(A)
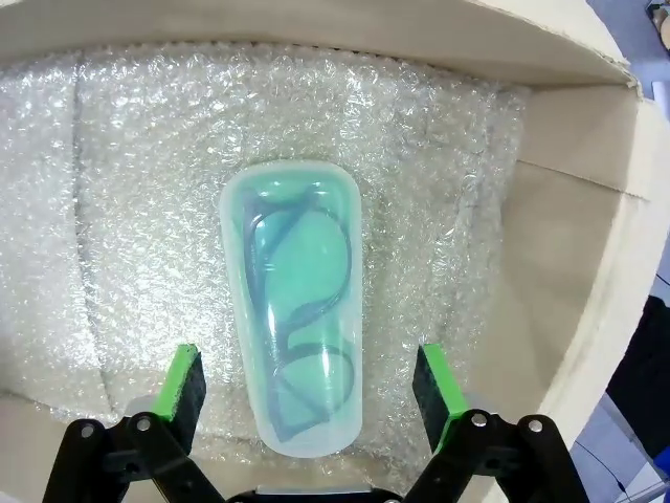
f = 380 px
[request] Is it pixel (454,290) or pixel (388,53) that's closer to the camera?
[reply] pixel (388,53)
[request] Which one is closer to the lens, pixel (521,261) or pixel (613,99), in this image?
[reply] pixel (613,99)
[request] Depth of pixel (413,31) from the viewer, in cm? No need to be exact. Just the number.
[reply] 11
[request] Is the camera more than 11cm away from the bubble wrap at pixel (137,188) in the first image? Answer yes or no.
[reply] yes
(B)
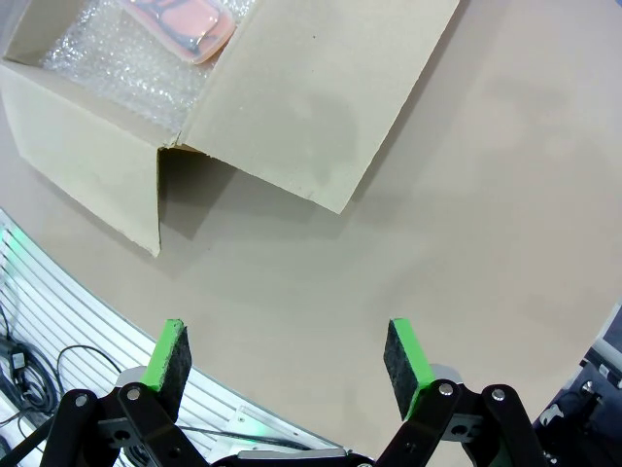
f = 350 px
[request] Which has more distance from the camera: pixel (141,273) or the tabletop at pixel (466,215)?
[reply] pixel (141,273)
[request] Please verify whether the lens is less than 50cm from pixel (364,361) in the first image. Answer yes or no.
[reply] yes
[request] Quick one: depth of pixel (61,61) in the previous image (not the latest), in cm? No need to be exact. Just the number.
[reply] 14
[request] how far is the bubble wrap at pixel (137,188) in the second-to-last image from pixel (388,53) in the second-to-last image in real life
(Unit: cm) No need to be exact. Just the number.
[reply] 13
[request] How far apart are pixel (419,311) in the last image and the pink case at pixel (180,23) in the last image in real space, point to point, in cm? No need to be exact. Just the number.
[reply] 35
